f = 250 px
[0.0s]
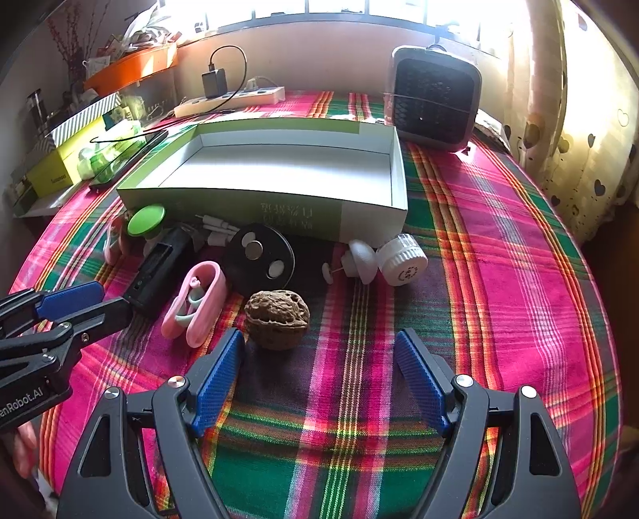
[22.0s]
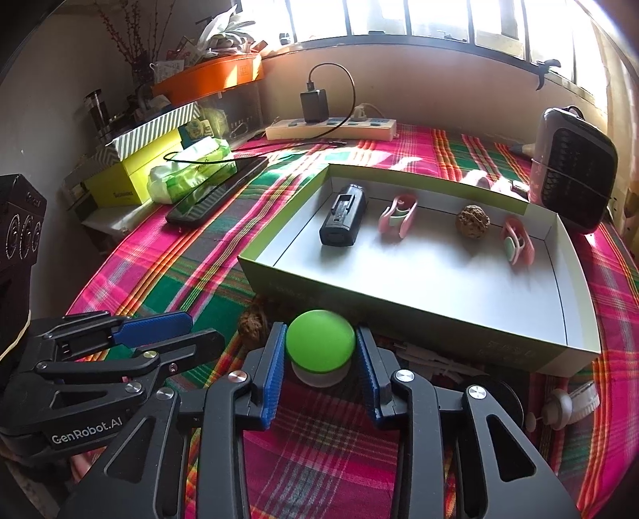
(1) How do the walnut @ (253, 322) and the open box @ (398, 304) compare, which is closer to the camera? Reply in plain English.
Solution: Checking the walnut @ (253, 322) against the open box @ (398, 304), the one with less depth is the open box.
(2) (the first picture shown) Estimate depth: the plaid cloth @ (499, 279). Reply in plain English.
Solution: Looking through the camera, the plaid cloth @ (499, 279) is about 14.2 cm away.
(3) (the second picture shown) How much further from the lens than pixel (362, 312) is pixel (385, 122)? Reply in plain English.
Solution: The difference in camera distance, pixel (385, 122) minus pixel (362, 312), is 24.4 cm.
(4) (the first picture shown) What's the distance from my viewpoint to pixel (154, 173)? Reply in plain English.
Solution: Pixel (154, 173) has a depth from the camera of 20.2 cm.
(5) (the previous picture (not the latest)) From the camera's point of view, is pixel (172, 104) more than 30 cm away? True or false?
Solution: True
